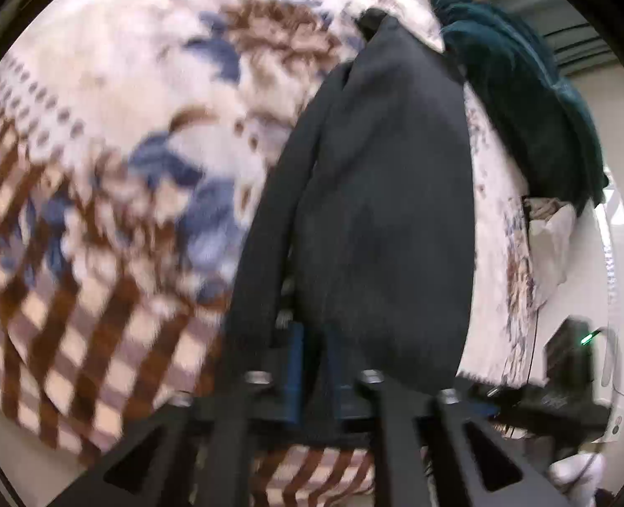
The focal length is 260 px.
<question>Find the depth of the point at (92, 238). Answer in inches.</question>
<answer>3.9in</answer>
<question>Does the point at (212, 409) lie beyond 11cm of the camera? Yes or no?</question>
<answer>No</answer>
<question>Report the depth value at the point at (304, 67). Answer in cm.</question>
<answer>19.3cm</answer>
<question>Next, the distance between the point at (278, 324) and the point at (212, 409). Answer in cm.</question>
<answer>8.9cm</answer>
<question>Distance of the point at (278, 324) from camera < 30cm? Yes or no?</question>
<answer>Yes</answer>
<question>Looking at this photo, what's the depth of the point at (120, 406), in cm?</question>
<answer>9.3cm</answer>
